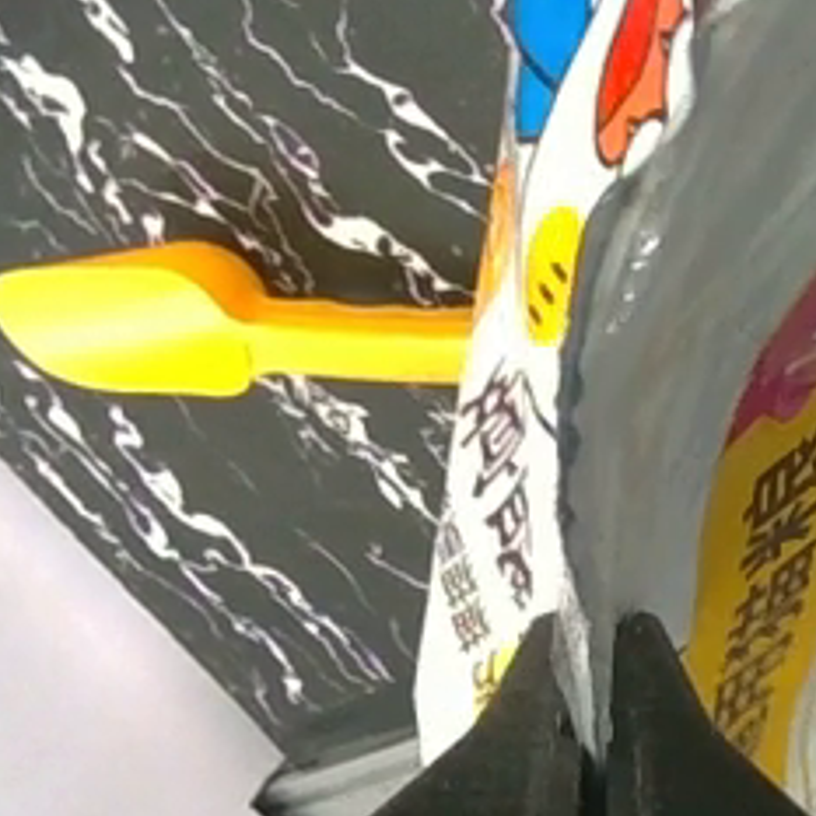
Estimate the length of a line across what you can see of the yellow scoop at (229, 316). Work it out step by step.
True span ≈ 5.3 cm
Opposite edges: (229, 253), (229, 393)
Apparent span = 393 - 253 = 140 px
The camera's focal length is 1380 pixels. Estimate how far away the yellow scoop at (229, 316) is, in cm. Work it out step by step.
Depth = focal length × true span / apparent span = 1380 × 5.3 / 140 = 52.2 cm
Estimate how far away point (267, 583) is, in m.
0.676
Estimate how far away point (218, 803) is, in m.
0.795
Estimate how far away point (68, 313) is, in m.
0.517
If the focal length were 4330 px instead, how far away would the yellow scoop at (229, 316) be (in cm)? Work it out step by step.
Depth = focal length × true span / apparent span = 4330 × 5.3 / 140 = 163.9 cm
